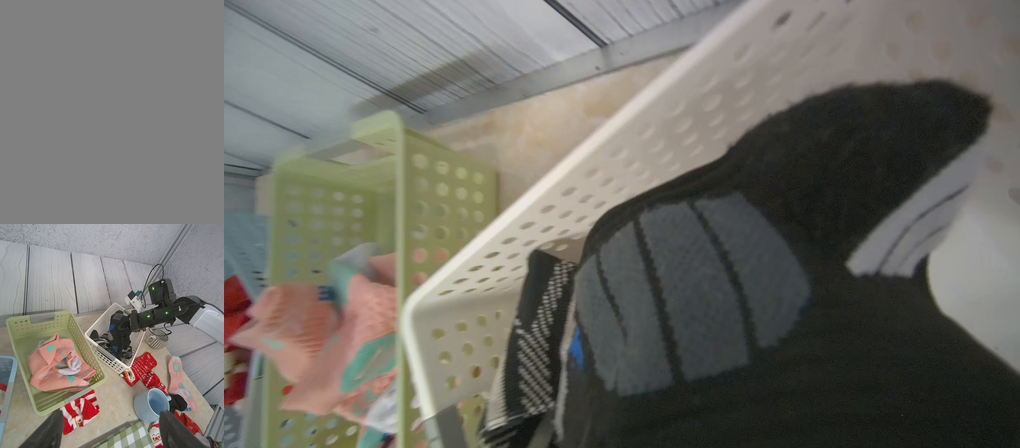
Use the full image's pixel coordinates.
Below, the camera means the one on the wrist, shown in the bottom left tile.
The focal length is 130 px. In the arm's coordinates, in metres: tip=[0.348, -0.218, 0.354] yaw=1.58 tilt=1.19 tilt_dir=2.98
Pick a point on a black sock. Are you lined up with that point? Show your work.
Black sock: pixel (120, 338)
Spot straight below the gripper: (60, 441)
Offset right in the image ≈ 0.152 m
Offset up in the image ≈ 0.305 m
Image right, in the arm's axes = (cos(yaw), sin(yaw)) = (cos(1.58), sin(1.58)) = (-0.009, 1.000)
Image up, in the arm's axes = (-sin(yaw), cos(yaw)) = (-1.000, -0.009)
Move = offset right × image right + offset up × image up = 0.152 × (-0.009, 1.000) + 0.305 × (-1.000, -0.009) = (-0.306, 0.149) m
New position = tip + move = (0.348, -0.218) + (-0.306, 0.149) = (0.042, -0.069) m
Distance to move = √((-0.306)² + 0.149²) = 0.340 m
Lined up (within 0.02 m)? 0.340 ≥ 0.02, so no
